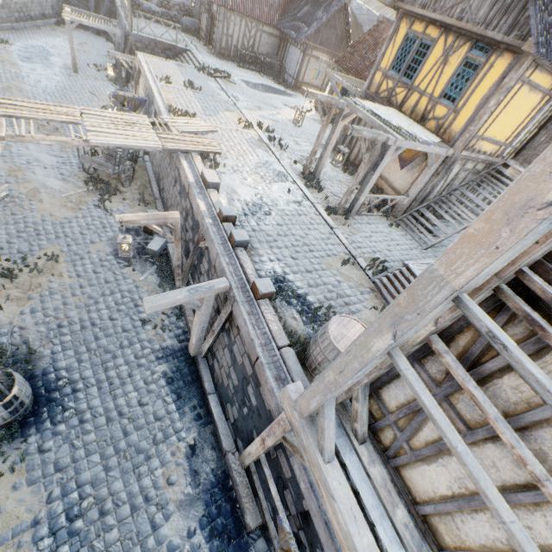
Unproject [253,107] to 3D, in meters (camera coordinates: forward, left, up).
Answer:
(15.90, 1.32, 9.71)

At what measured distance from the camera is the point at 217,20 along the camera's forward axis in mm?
20594

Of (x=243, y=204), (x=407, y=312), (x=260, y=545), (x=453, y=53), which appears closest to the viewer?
(x=407, y=312)

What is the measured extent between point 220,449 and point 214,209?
6.34m

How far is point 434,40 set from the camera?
1009cm

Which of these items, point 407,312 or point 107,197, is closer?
point 407,312

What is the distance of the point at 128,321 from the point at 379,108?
38.1 ft

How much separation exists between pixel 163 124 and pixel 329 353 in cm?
1034

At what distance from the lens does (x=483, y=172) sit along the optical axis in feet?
37.4

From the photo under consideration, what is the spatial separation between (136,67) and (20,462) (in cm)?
1962

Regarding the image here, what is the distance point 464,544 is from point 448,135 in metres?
11.5

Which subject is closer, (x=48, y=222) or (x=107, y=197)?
(x=48, y=222)

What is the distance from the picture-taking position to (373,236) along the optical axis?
10055mm

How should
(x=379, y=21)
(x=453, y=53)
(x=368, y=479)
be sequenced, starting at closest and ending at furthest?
(x=368, y=479)
(x=453, y=53)
(x=379, y=21)

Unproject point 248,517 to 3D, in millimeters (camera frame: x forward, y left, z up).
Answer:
(5625, 554, -4913)

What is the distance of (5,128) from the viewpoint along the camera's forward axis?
7.44 m

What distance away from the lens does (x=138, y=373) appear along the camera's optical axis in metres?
7.59

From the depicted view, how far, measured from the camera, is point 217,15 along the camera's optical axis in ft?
67.6

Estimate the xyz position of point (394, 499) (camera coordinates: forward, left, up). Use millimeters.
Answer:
(3479, -1495, -2821)

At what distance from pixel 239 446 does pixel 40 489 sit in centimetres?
394

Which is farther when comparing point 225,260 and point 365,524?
point 225,260

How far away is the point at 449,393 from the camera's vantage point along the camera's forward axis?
2959 mm

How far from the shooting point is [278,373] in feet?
17.3
